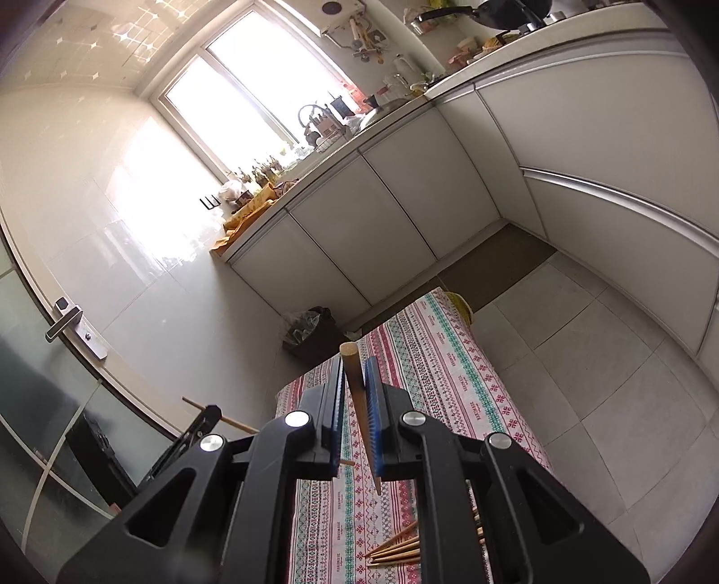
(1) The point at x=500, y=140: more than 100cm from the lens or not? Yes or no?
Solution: No.
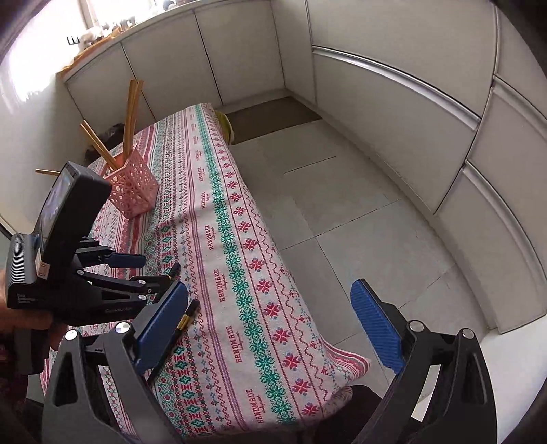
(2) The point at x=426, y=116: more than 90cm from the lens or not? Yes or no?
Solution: No.
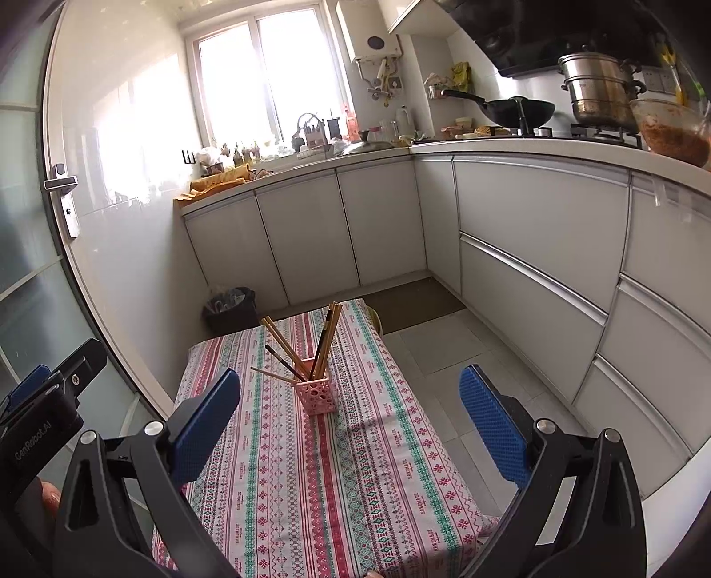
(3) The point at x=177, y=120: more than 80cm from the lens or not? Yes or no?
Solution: Yes.
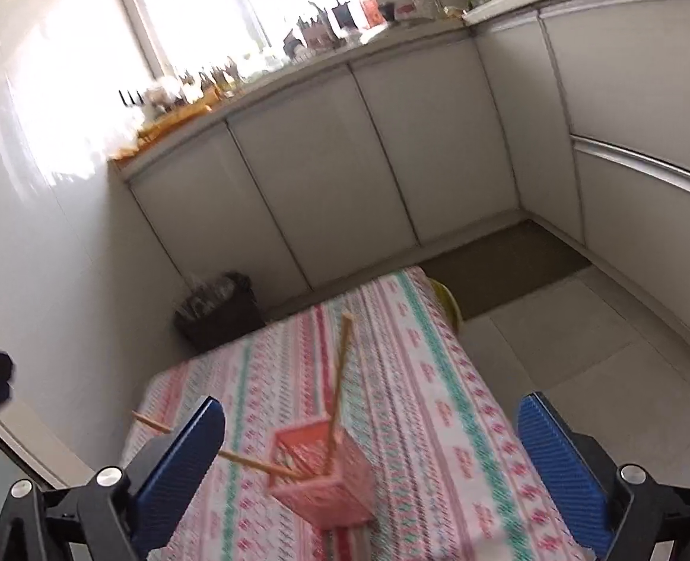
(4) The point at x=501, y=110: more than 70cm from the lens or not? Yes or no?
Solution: Yes.
